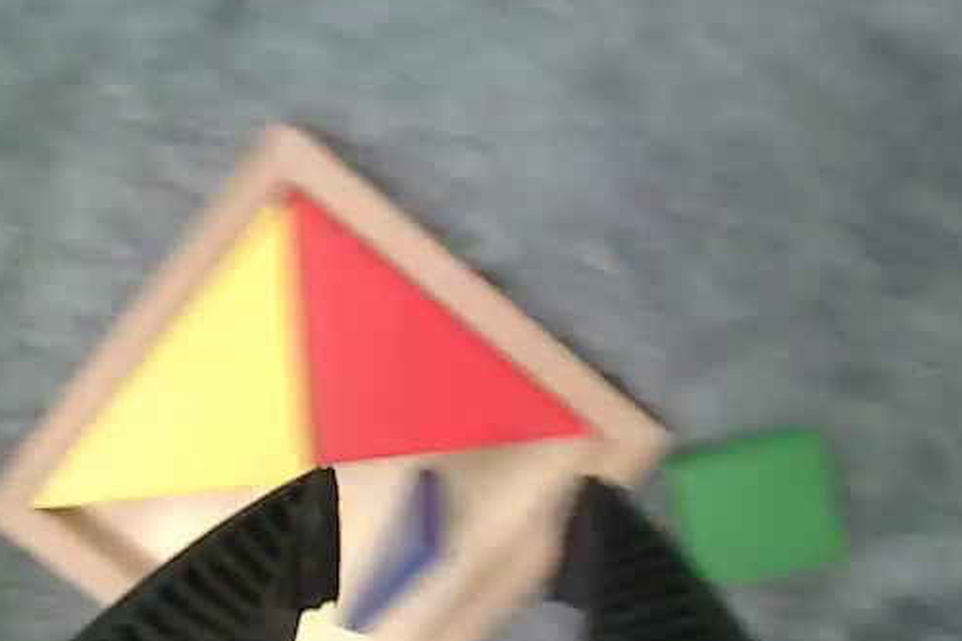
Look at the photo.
[request] To bring the big red triangle at (x=408, y=382) into the middle of the view after focusing on the green square, should I tell the operator to pan right or left?
[reply] left
[request] If the picture were reflected across its vertical centre line, is the green square then to the left or right of the small dark blue triangle at (x=416, y=545)?
[reply] left
[request] Suppose a half-photo thumbnail must include the yellow triangle at (x=210, y=410). Which half, left or right, should it show?
[reply] left
[request] For someone opposite the camera, to bring the yellow triangle at (x=210, y=410) closer to the big red triangle at (x=408, y=382), should I say move it to your left or right?
[reply] left
[request] With pixel rows counted downward from the top edge, which has the smaller row number, the small dark blue triangle at (x=416, y=545) or the big red triangle at (x=408, y=382)?
[reply] the big red triangle
